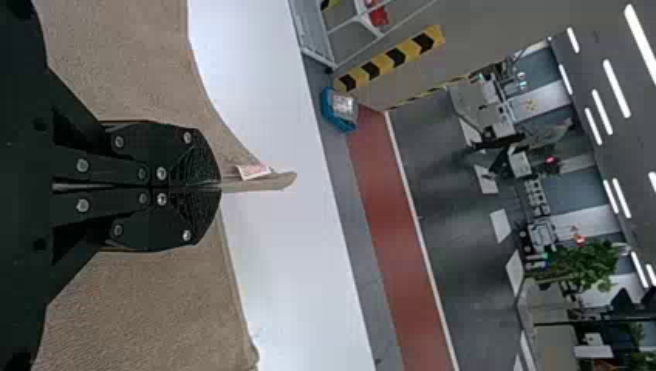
Input: How wide should I open the fingers to get around the blue box @ [328, 115]? [meters] Leave out the unit.
Output: 0.27
Input: Which is further into the scene, the white bench @ [287, 248] or the white rack @ [313, 34]?
Output: white rack
Input: Compare the depth of the blue box @ [328, 115] and the red strip @ [398, 255]; which is closer to the camera?
Output: blue box
